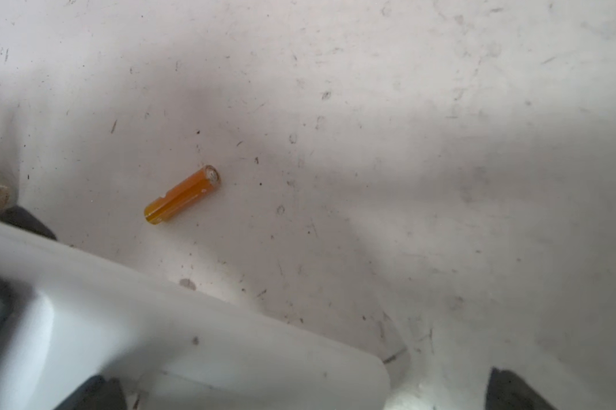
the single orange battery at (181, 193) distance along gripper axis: 9.7cm.
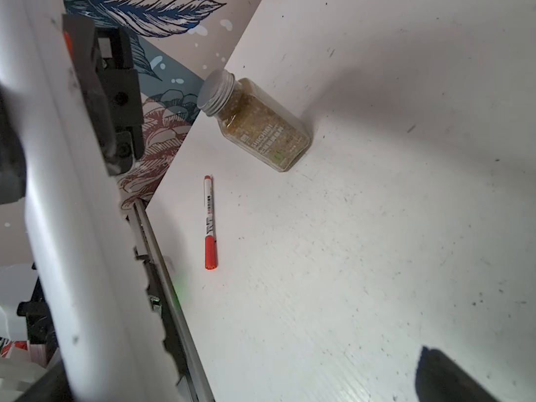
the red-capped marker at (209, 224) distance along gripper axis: 29.5cm.
